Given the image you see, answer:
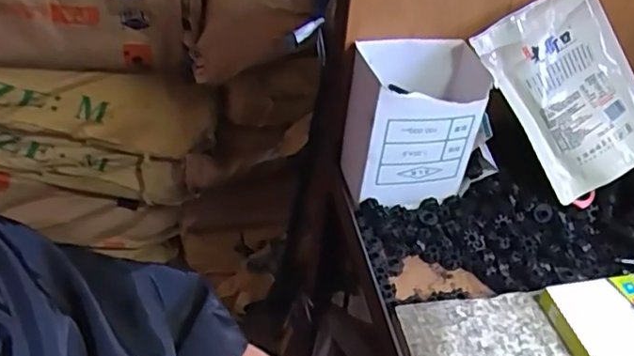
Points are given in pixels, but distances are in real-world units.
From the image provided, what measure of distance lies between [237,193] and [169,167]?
16.6cm

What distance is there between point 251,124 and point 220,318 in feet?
2.87

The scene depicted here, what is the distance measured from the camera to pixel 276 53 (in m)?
1.02

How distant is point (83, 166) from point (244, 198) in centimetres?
32.0

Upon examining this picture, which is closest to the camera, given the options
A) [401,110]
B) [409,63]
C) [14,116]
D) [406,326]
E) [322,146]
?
[406,326]

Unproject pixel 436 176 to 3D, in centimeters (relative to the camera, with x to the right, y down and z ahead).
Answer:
(12.6, -0.2, 62.3)

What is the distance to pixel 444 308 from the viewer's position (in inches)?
20.34

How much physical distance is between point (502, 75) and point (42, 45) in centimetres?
74.5

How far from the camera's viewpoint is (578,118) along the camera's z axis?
1.975ft

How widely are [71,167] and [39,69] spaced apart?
22.5 centimetres

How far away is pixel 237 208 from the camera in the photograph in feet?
4.25

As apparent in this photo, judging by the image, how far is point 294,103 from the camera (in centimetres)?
113.9

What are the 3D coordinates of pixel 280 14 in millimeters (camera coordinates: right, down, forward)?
(-63, -285, 1036)

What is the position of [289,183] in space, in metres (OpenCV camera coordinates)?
(-0.056, 0.011, 1.232)

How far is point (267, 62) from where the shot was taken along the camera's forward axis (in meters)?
1.04

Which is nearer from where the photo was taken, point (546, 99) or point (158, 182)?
point (546, 99)

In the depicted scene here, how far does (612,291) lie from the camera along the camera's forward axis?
1.710ft

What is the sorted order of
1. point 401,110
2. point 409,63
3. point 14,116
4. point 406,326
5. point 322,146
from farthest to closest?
point 14,116, point 322,146, point 409,63, point 401,110, point 406,326

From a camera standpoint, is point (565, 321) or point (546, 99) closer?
point (565, 321)

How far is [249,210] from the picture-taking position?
1.30 m

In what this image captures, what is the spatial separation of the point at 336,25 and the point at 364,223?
201mm

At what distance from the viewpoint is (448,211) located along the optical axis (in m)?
0.63

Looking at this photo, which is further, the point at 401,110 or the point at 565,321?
the point at 401,110
